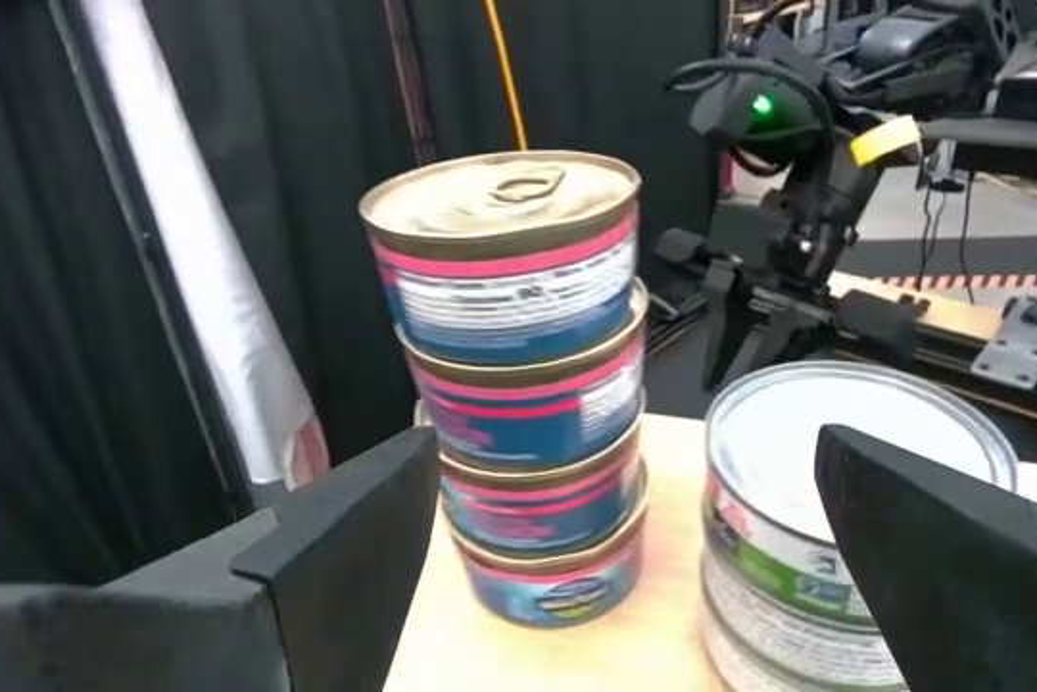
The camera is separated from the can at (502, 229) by 16.5 centimeters.
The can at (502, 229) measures 7.8 centimeters across.
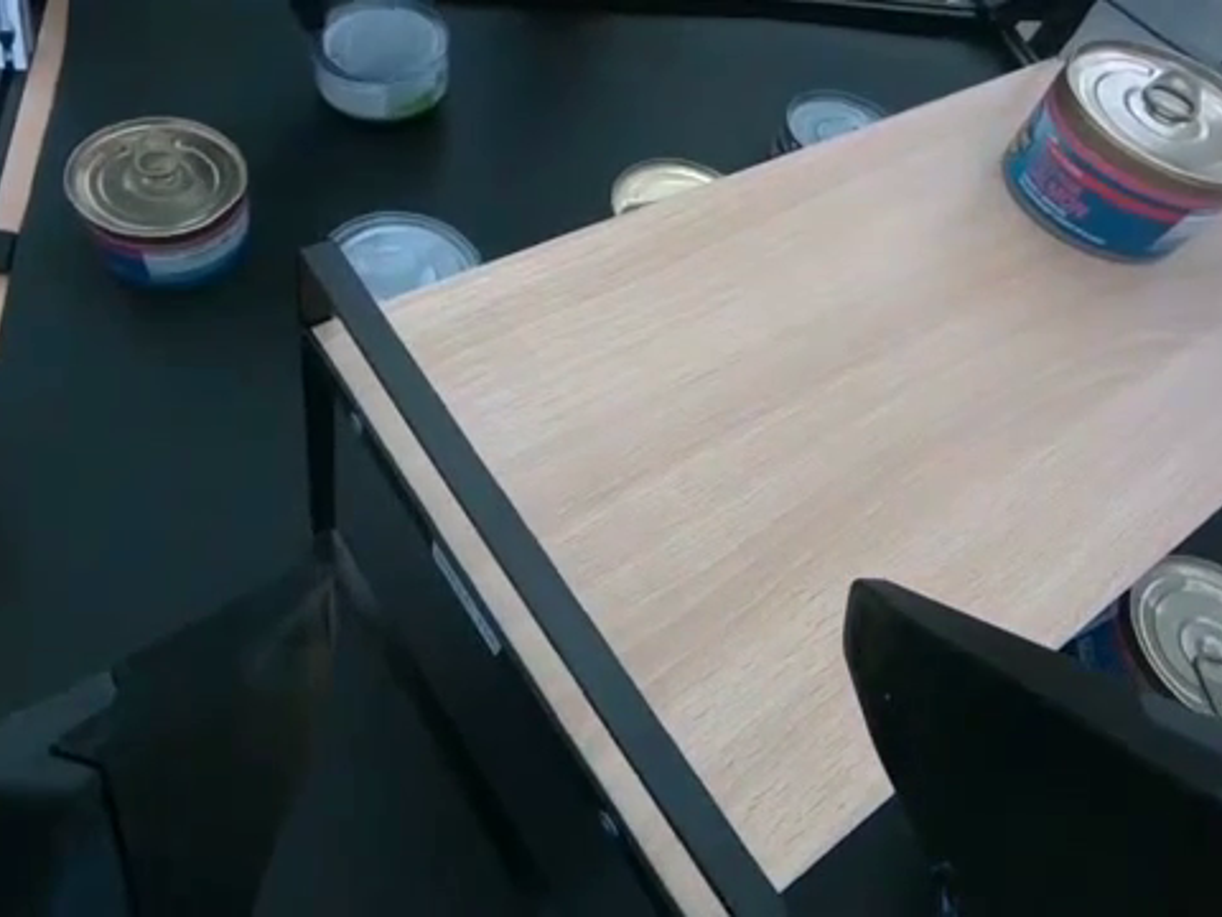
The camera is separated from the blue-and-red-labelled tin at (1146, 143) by 30.4 centimeters.
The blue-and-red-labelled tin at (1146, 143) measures 7.6 centimeters across.
